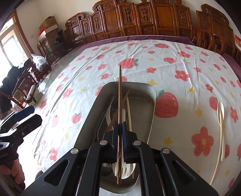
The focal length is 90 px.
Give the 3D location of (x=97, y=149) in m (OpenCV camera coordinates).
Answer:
(-0.019, 0.039, 0.069)

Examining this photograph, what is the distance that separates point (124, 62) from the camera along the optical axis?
36.0 centimetres

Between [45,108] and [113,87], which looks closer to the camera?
[113,87]

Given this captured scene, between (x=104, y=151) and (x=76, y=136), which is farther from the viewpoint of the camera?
(x=76, y=136)

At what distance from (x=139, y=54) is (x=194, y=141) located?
0.385 m

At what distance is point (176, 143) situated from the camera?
0.485ft

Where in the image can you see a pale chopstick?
[220,149]

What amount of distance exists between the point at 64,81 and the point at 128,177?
1.560 feet

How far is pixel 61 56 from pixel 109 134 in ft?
5.777

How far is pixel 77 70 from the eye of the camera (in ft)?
1.407

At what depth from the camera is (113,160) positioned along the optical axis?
65 mm

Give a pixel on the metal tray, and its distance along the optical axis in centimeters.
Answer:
(150, 120), 19.3 centimeters

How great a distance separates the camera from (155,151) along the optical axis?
7.1 centimetres

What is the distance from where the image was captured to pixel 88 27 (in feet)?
3.489

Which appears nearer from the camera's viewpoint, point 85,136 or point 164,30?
point 85,136

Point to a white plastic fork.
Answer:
(124,170)

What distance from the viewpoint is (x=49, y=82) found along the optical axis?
0.497 meters

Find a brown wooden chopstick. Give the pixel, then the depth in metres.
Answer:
(119, 93), 0.148 metres

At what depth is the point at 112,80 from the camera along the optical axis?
11.92 inches

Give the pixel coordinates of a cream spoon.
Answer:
(220, 118)

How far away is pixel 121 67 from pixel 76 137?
28.6 cm

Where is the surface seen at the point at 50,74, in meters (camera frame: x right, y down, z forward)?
(-0.564, -0.225, 0.583)
